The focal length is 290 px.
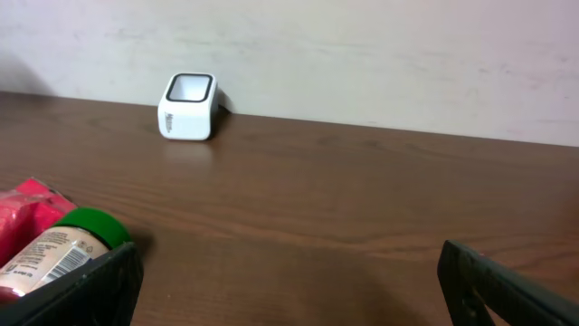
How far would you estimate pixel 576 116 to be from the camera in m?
0.529

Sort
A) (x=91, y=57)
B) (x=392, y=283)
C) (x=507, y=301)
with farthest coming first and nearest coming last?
1. (x=91, y=57)
2. (x=392, y=283)
3. (x=507, y=301)

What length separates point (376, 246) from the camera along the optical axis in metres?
0.319

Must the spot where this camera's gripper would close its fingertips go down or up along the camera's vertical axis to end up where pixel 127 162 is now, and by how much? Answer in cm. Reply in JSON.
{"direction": "up", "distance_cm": 3.4}

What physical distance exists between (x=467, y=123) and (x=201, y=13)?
1.776 ft

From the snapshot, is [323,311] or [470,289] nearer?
[470,289]

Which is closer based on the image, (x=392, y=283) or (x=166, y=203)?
(x=392, y=283)

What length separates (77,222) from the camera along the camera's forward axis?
0.784 ft

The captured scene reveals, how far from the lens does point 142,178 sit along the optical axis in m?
0.407

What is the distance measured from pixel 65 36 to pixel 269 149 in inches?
19.23

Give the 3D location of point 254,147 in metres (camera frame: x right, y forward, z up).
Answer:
(-0.054, 0.497, 0.025)

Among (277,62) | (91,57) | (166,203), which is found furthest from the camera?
(91,57)

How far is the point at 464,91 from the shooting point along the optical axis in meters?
0.533

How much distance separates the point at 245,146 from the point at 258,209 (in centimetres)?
16.4

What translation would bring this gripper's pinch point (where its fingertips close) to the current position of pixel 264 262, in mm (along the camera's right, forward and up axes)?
(-22, 201, -66)

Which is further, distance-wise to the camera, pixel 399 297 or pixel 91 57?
pixel 91 57

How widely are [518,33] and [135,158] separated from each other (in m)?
0.648

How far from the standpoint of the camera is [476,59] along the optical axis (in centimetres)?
50.3

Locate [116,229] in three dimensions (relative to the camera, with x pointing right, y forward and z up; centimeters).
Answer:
(-15.0, 25.6, -5.9)

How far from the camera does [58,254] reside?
212 millimetres

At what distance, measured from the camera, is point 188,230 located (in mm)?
328

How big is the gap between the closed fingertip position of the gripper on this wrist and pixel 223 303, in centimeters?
19.2

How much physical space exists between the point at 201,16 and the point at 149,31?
111mm

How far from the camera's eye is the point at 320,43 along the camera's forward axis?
527 mm

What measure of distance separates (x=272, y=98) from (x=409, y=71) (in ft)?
0.855

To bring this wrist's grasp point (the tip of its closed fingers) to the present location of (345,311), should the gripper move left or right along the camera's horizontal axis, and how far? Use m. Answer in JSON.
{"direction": "right", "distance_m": 0.051}

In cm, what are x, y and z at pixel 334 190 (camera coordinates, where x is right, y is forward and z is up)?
(6.5, 40.4, -4.0)
